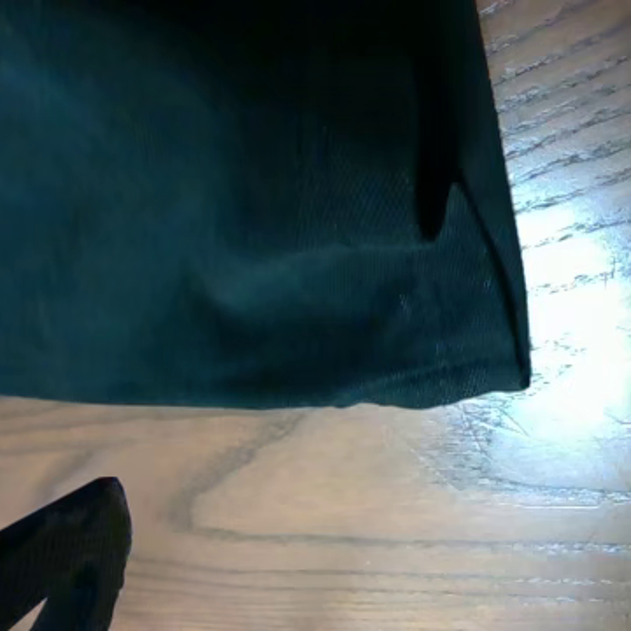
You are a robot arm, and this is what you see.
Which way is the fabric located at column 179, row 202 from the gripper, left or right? left
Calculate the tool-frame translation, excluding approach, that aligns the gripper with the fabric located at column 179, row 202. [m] left: 0.06; up: 0.04
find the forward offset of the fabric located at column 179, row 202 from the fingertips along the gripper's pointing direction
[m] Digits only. 0.07
